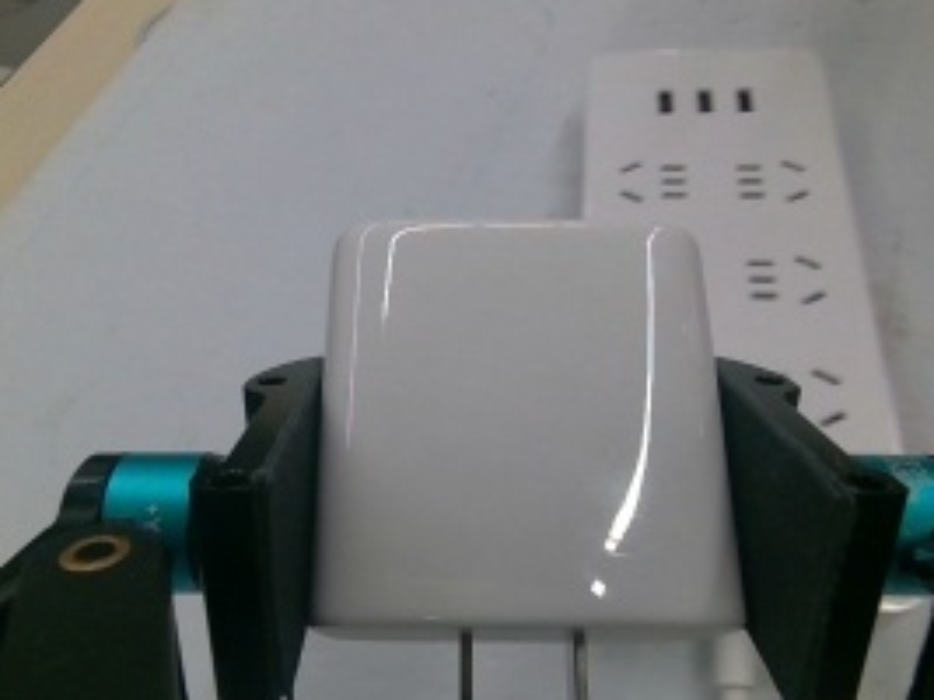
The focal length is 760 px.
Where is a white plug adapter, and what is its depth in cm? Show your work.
Position in the image: (529, 509)
Edges: (323, 430), (722, 430)
Apparent span = 722 − 323 = 399 px
Physical span ≈ 5.0 cm
Depth = focal length × physical span / apparent span = 760 × 5.0 / 399 = 9.5 cm
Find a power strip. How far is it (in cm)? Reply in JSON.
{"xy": [715, 155], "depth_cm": 26.3}
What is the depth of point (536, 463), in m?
0.09
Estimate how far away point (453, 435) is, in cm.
9.4
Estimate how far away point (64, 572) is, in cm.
6.8
